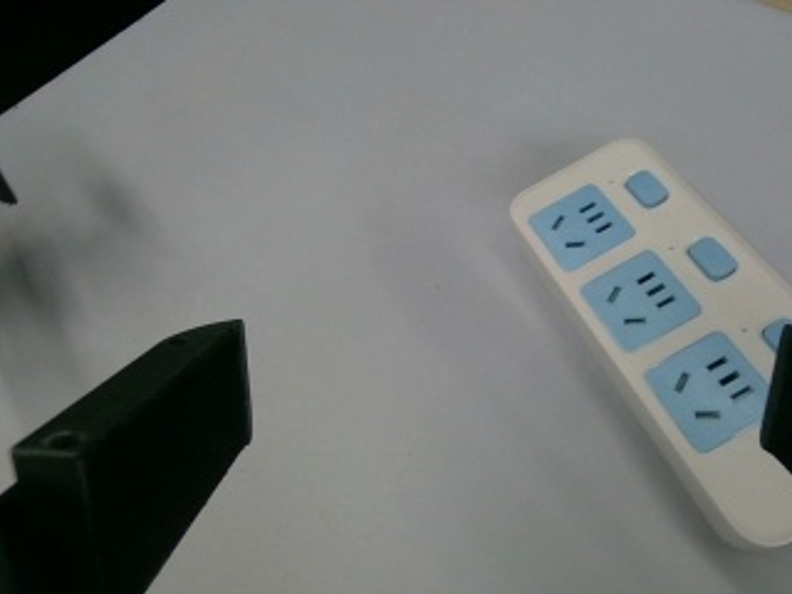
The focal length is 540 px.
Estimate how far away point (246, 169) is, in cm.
34.4
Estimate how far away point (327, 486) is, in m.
0.236
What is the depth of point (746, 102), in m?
0.271
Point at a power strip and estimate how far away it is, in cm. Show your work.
Pixel: (681, 305)
Edges: (621, 393), (782, 282)
Apparent size = sqrt((782 - 621)**2 + (393 - 282)**2) = 196 px
True size ~ 7.2 cm
Depth = focal length * true size / apparent size = 540 * 7.2 / 196 = 19.8 cm
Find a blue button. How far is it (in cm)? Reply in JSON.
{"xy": [718, 266], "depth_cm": 20.6}
